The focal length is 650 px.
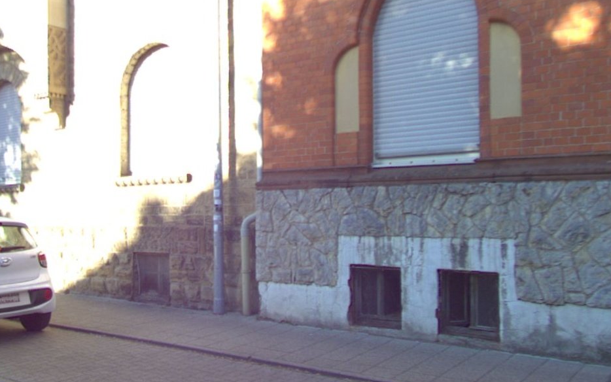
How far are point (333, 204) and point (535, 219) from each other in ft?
7.02

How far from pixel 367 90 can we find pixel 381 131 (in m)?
0.49

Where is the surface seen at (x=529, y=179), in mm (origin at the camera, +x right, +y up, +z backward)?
(2097, 104, -6847)

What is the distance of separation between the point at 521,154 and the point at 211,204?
4129 mm

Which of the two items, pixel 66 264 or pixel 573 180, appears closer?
pixel 573 180

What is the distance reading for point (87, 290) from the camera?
1048 centimetres

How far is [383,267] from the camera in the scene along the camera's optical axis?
7.60 m

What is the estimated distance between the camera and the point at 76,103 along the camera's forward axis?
10.8m

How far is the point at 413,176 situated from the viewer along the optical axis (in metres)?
7.48

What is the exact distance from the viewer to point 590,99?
670 centimetres

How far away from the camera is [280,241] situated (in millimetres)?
8261

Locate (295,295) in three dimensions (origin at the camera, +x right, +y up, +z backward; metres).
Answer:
(-0.14, -1.24, -8.12)

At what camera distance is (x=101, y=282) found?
405 inches

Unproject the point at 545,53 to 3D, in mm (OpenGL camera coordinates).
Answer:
(2243, 1279, -6879)

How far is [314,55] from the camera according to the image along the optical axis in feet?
26.7

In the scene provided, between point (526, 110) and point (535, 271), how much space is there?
154 centimetres

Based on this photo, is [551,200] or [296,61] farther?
[296,61]

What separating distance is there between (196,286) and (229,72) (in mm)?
2989

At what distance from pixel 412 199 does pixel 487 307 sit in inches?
51.5

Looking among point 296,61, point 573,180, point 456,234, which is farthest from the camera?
point 296,61

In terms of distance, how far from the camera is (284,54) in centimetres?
837

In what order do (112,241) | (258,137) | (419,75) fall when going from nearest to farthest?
(419,75), (258,137), (112,241)

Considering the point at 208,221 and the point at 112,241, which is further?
the point at 112,241
